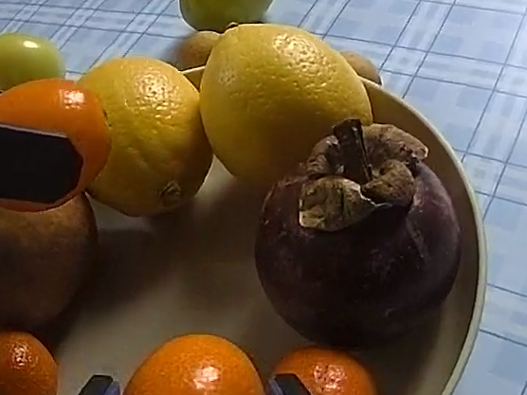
For the cream plate near (174,274) to get to the mangosteen, it must be dragged across the image to the right.
Carrying the mangosteen to the apple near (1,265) means a horizontal move to the left in the frame.
